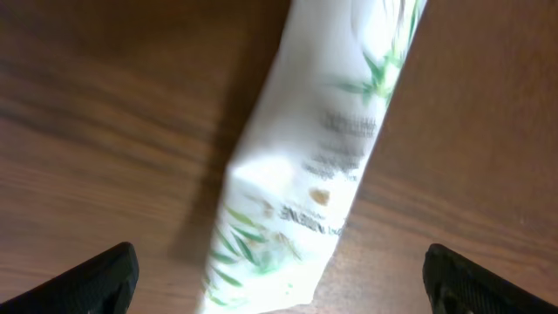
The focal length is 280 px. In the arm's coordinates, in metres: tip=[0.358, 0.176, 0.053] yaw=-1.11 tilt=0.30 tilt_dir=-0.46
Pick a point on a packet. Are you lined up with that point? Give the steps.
Packet: pixel (295, 170)
Spot straight below the gripper: (256, 212)
Gap right in the picture ≈ 0.016 m
Gap up in the picture ≈ 0.021 m
Picture right, in the arm's axes = (cos(yaw), sin(yaw)) = (cos(-1.11), sin(-1.11)) = (0.445, -0.896)
Picture up, in the arm's axes = (-sin(yaw), cos(yaw)) = (0.896, 0.445)
Move = gap right × picture right + gap up × picture up = 0.016 × (0.445, -0.896) + 0.021 × (0.896, 0.445) = (0.026, -0.005) m
Target = tip + move = (0.358, 0.176) + (0.026, -0.005) = (0.384, 0.171) m
Length of the move = √(0.026² + (-0.005)²) = 0.026 m
Lined up (within 0.02 m)? 0.026 ≥ 0.02, so no
